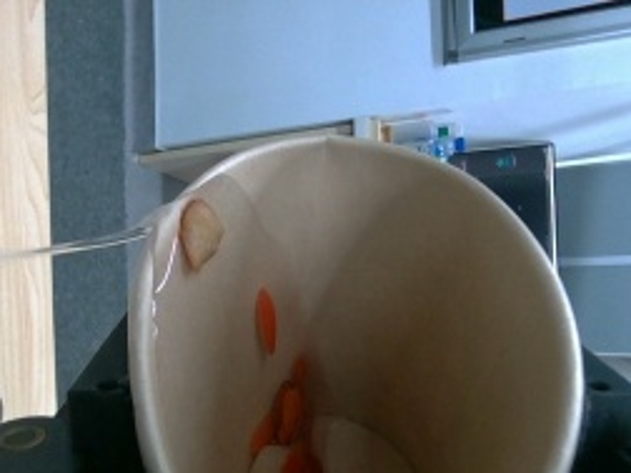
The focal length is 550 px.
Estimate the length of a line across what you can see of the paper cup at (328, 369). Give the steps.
Real size ≈ 6.1 cm
Edges: (128, 369), (582, 369)
Size in pixels = 582 - 128 = 454 px
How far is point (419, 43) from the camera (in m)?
1.337
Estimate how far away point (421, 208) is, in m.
0.099
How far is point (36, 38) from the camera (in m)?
0.476
